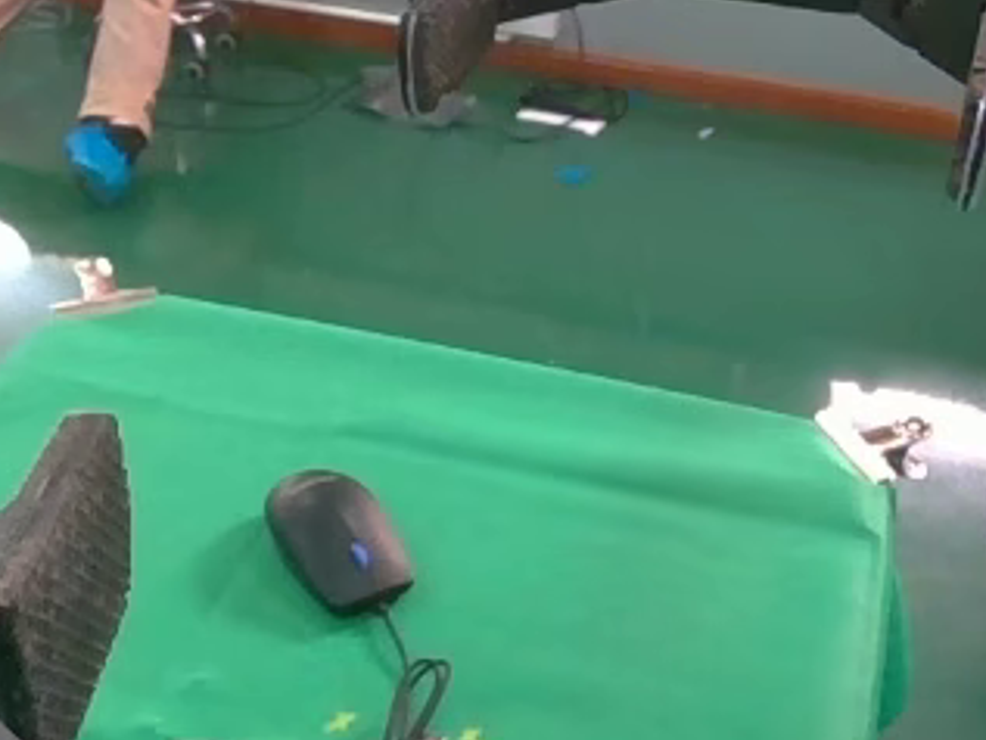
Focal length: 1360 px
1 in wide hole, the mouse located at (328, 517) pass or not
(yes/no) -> no
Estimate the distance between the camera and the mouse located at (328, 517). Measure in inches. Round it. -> Approximately 29 in.
